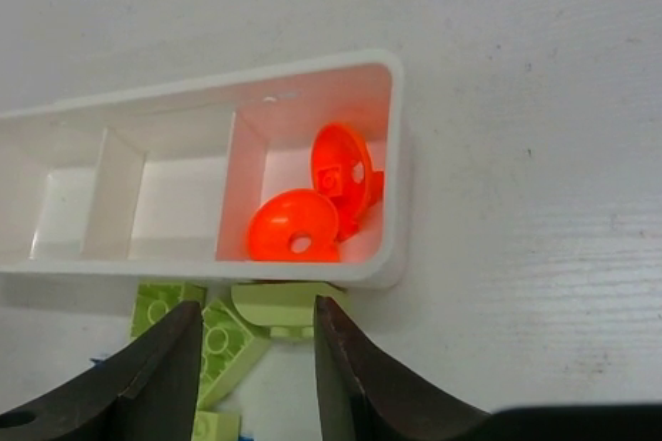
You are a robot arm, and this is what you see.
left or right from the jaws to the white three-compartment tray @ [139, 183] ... Left
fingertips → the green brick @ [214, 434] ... 0.14m
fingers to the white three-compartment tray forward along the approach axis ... 0.17m
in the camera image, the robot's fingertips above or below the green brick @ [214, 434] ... Above
